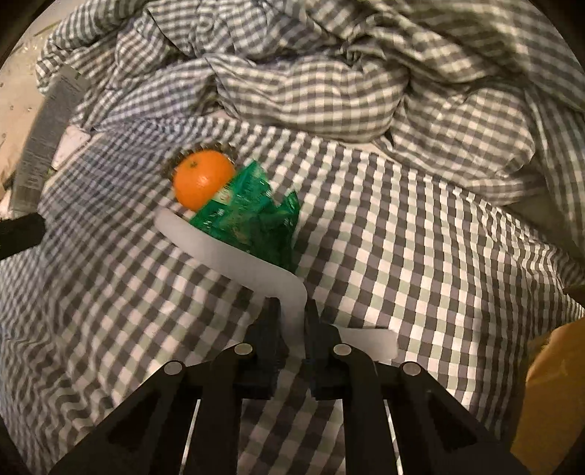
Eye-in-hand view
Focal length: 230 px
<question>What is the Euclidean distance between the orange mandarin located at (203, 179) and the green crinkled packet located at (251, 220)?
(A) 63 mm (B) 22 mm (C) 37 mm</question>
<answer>(A)</answer>
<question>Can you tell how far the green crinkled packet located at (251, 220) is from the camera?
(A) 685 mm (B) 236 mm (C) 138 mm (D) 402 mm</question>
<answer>(C)</answer>
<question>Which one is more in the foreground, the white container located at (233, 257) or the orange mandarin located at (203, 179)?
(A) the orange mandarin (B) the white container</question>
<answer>(B)</answer>
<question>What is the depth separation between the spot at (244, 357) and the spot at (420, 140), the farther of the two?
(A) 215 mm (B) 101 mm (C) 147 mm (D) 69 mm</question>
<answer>(C)</answer>
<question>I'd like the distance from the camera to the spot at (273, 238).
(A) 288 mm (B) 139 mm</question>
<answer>(B)</answer>
